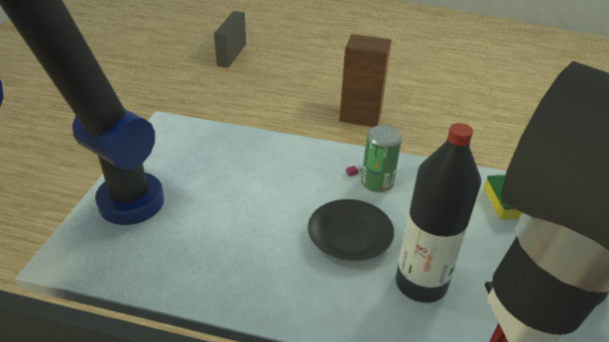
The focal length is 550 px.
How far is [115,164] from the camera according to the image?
0.897m

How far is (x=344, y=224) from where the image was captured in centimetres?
100.6

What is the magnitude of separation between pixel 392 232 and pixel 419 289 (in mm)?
139

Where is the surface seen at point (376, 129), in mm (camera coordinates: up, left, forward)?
(79, -137, 1040)

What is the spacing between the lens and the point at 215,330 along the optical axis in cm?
84.2

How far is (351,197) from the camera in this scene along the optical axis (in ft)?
3.510

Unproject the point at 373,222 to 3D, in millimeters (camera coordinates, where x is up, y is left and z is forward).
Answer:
(-95, -128, 1007)

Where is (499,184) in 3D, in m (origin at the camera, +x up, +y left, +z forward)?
(-0.027, -0.378, 1.058)

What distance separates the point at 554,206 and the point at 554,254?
39 millimetres

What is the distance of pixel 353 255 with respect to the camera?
939 mm

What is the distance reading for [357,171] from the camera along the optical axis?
3.663 feet

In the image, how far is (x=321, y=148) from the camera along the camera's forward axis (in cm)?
119.2

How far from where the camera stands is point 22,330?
60.5cm

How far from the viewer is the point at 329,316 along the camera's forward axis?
853mm
